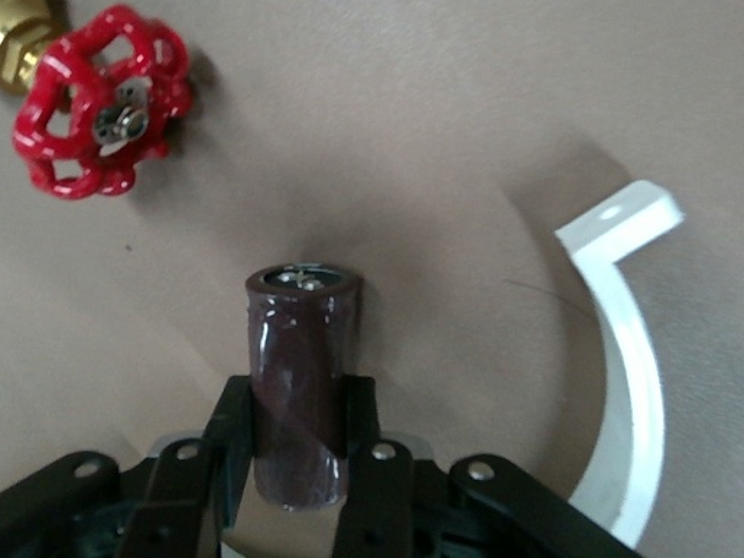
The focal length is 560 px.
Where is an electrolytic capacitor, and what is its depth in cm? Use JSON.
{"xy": [298, 385], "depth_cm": 14.3}
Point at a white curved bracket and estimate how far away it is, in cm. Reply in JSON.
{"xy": [633, 354], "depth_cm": 13.1}
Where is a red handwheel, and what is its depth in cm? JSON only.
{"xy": [100, 120], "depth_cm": 13.1}
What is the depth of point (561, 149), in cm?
14.8
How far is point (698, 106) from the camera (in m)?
0.14
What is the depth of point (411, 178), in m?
0.16
